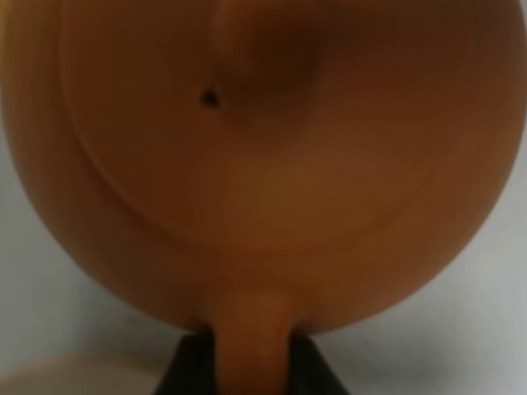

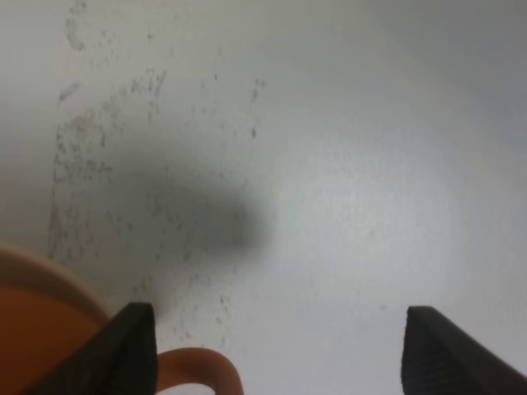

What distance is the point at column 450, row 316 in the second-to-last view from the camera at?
As far as I can tell, the point at column 450, row 316 in the second-to-last view is 0.166 m from the camera.
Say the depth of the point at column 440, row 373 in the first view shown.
Measured from the camera, the point at column 440, row 373 in the first view shown is 0.167 m away.
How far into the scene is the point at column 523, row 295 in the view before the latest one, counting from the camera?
The distance from the camera to the point at column 523, row 295 in the view before the latest one comes out to 0.161 m.
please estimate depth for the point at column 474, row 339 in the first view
The distance from the camera to the point at column 474, row 339 in the first view is 0.165 m.
